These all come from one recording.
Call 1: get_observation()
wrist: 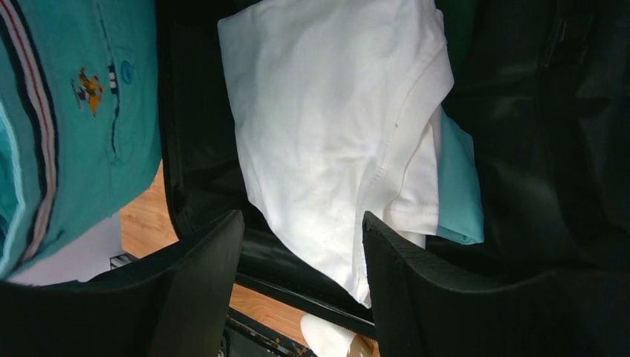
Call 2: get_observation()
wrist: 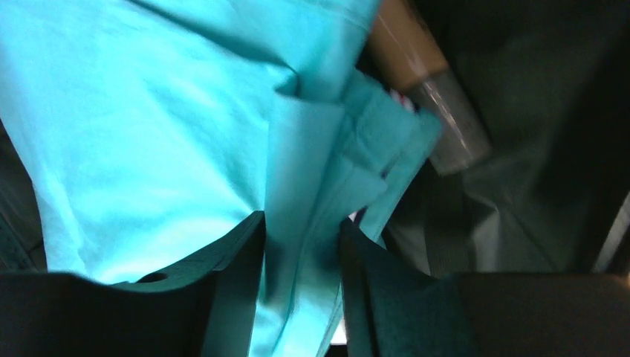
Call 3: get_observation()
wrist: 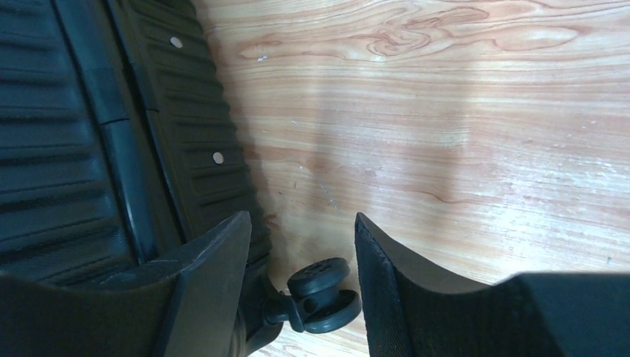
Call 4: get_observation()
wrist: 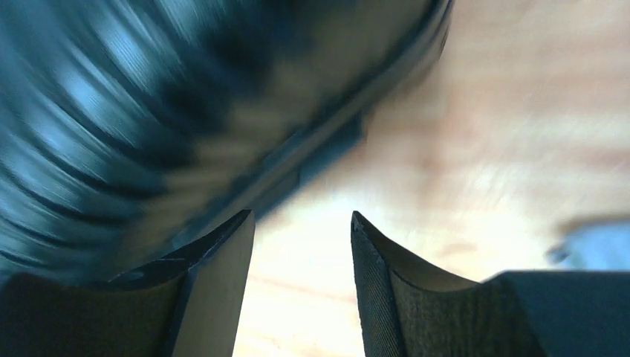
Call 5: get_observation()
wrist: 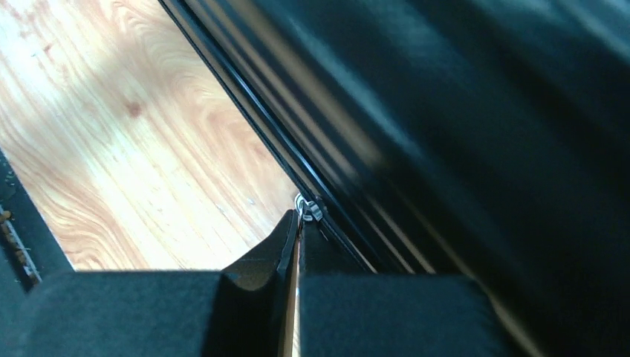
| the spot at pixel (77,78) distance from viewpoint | 30.5 cm |
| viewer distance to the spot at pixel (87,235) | 25.6 cm |
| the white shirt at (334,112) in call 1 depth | 25.5 cm |
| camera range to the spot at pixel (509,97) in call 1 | 25.6 cm |
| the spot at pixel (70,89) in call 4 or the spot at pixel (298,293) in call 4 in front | The spot at pixel (70,89) in call 4 |
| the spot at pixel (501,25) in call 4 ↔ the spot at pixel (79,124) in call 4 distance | 26.4 cm |
